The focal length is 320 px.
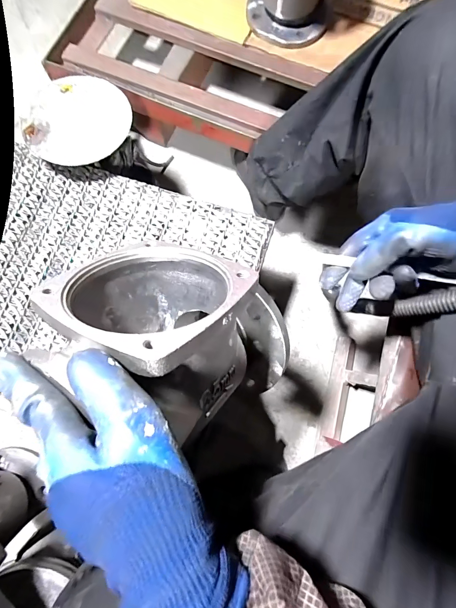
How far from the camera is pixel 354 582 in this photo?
213 mm

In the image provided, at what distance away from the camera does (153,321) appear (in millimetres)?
367

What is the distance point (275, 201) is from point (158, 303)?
354 mm

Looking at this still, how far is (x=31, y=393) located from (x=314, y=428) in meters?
0.543

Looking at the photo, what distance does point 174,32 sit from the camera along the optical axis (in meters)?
0.702

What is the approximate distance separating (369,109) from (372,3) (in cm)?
62.7

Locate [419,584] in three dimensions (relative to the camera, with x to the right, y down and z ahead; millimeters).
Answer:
(131, 192, 219)

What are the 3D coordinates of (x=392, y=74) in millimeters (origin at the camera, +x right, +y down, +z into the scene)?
(173, -242, 337)

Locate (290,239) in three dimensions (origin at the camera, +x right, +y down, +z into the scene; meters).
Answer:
(0.142, -0.147, 0.723)

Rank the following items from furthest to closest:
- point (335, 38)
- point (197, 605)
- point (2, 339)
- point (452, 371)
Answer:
point (335, 38)
point (2, 339)
point (452, 371)
point (197, 605)

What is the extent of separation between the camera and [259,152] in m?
0.519

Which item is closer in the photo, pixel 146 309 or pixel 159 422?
pixel 159 422

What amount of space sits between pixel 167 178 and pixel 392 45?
53.5cm

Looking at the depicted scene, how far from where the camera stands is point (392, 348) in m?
0.428

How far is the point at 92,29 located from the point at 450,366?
959 mm

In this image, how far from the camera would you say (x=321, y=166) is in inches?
18.15

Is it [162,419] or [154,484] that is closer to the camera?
[154,484]

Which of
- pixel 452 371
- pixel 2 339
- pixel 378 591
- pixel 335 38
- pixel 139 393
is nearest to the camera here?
pixel 139 393

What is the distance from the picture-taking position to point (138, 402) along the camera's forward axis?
17.9 cm

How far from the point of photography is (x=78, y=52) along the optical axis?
26.72 inches

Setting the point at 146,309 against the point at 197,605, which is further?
the point at 146,309

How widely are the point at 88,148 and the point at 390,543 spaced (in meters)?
0.593

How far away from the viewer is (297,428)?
2.035 ft
